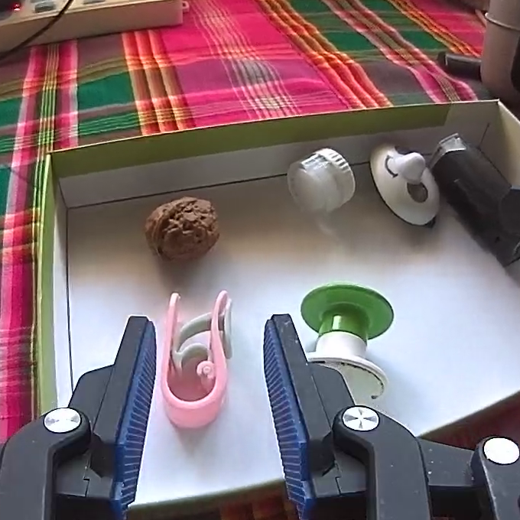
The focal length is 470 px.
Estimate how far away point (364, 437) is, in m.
0.072
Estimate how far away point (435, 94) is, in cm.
29.5
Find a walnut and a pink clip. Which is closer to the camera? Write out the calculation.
Walnut: pixel (183, 229), depth ≈ 18.0 cm
Pink clip: pixel (192, 375), depth ≈ 14.7 cm
Depths: 14.7 < 18.0
Answer: pink clip
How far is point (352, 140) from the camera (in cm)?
22.4
